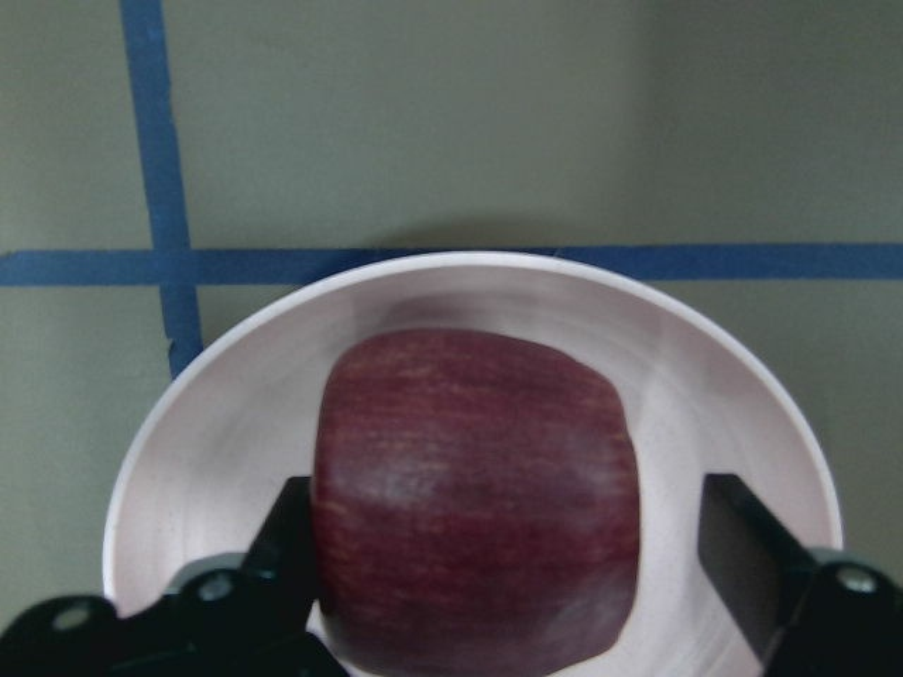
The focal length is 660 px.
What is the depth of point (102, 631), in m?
0.094
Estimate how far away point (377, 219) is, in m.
0.173
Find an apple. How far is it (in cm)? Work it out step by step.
Position in the image: (474, 487)
Edges: (312, 502), (638, 502)
Size in pixels = 638 - 312 = 326 px
Real size ≈ 6.0 cm
Depth = focal length * real size / size in pixels = 660 * 6.0 / 326 = 12.1 cm
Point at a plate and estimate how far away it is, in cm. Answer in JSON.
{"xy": [215, 452], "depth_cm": 17.8}
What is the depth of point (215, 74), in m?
0.161
